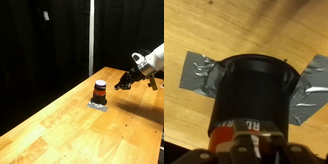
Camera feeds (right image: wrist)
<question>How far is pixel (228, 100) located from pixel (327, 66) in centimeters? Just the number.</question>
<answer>10.2</answer>
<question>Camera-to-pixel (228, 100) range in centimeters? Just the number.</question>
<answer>25.7</answer>
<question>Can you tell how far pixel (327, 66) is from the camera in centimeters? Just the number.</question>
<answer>27.9</answer>
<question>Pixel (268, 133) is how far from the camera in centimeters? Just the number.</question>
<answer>15.4</answer>
